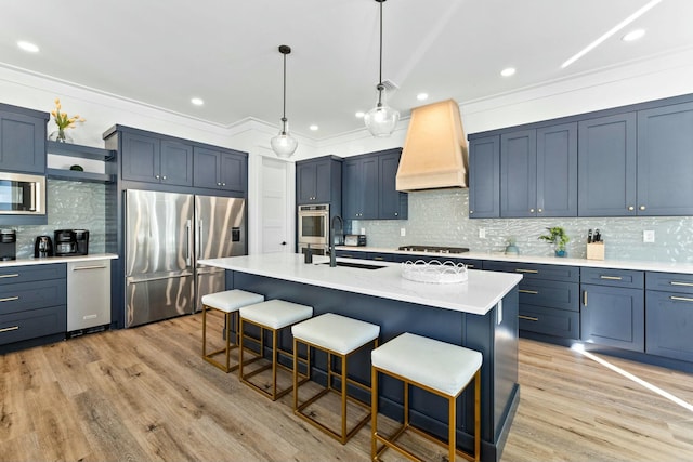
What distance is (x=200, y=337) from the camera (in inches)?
134

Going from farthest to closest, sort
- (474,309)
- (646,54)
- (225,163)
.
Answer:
(225,163), (646,54), (474,309)

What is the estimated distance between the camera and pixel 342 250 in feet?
16.6

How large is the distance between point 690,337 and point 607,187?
1.46 metres

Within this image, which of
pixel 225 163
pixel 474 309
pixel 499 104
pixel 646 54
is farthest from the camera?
pixel 225 163

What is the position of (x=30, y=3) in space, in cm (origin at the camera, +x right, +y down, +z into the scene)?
(-243, -175, 238)

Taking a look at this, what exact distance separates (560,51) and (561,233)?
1.91 m

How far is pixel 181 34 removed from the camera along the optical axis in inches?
108

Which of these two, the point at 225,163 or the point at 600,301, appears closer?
the point at 600,301

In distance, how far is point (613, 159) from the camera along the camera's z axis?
312cm

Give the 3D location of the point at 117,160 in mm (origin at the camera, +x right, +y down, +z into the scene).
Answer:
(-2733, -840, 3680)

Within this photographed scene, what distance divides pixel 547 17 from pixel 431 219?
2672mm

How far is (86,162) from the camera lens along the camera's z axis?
3.88m

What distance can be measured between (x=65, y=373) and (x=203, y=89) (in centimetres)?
328

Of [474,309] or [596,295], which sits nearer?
[474,309]

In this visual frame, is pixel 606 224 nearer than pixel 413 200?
Yes

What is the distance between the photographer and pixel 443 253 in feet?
12.8

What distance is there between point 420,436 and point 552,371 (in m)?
1.56

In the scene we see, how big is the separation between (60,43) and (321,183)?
136 inches

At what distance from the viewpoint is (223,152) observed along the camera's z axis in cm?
471

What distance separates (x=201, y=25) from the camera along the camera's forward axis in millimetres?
2637

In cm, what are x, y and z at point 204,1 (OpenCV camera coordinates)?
(-108, -175, 235)

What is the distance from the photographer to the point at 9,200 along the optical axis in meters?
3.09
